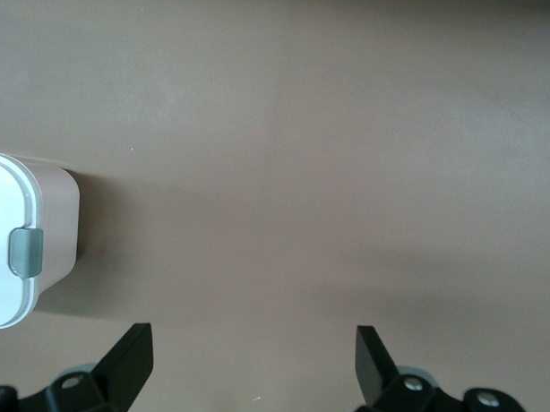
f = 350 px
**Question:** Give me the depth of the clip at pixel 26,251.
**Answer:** Roughly 0.447 m from the viewpoint.

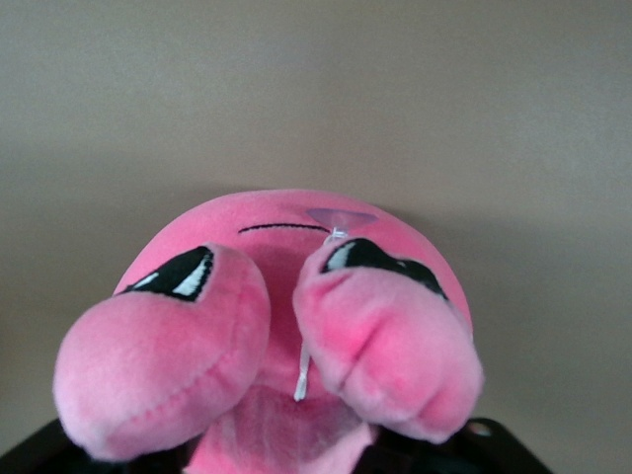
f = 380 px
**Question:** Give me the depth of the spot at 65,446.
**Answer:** Roughly 0.097 m from the viewpoint.

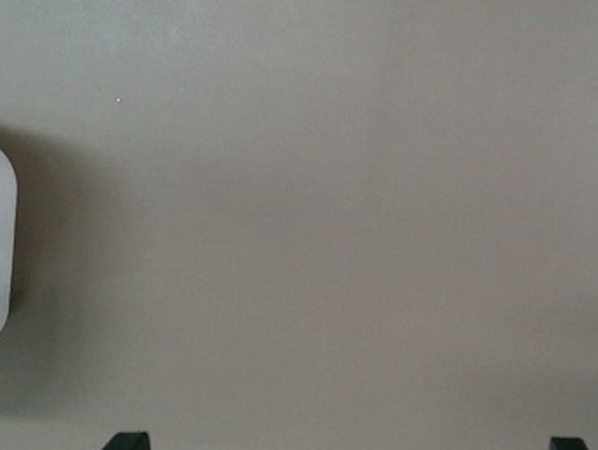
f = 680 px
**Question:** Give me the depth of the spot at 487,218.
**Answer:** Roughly 0.573 m from the viewpoint.

